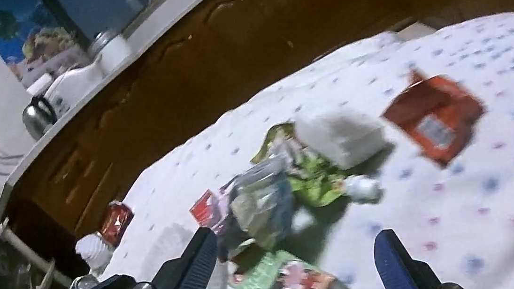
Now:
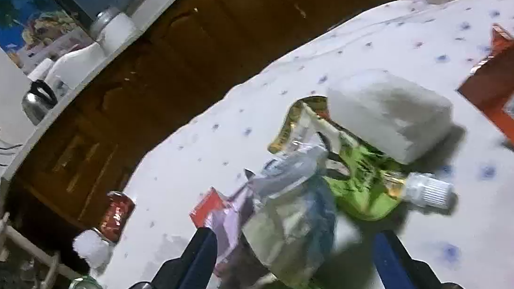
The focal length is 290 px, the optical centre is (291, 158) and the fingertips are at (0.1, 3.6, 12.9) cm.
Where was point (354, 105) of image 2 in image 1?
[312, 128]
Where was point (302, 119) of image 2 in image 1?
[276, 139]
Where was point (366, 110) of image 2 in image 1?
[320, 132]
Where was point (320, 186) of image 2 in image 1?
[283, 179]
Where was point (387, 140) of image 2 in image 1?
[333, 152]
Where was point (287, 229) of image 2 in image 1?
[259, 205]
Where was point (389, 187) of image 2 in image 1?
[334, 185]
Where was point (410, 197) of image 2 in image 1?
[349, 192]
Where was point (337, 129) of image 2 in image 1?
[301, 147]
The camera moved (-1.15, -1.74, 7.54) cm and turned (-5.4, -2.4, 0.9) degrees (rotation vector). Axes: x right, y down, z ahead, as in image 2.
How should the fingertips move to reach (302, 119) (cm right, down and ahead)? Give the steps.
In image 1: (276, 139)
Lens distortion: too large to triangulate
Estimated depth ≈ 22.5 cm
Right of the camera = (x - centre x) · depth / focal length = (302 - 291) · 22.5 / 290 = 0.9 cm
Down from the camera = (y - centre y) · depth / focal length = (119 - 158) · 22.5 / 290 = -3.0 cm
From the fingertips = (right, down, depth) - fingertips = (0.9, -3.0, 22.5) - (0.1, 3.6, 12.9) = (0.8, -6.6, 9.6) cm
Between the fingers? no
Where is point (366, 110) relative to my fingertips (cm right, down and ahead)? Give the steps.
In image 1: (320, 132)
Lens distortion: too large to triangulate
Estimated depth ≈ 17.4 cm
Right of the camera ≈ 4.7 cm
Down from the camera ≈ -3.0 cm
From the fingertips = (right, down, depth) - fingertips = (4.7, -3.0, 17.4) - (0.1, 3.6, 12.9) = (4.6, -6.6, 4.5) cm
Between the fingers? no
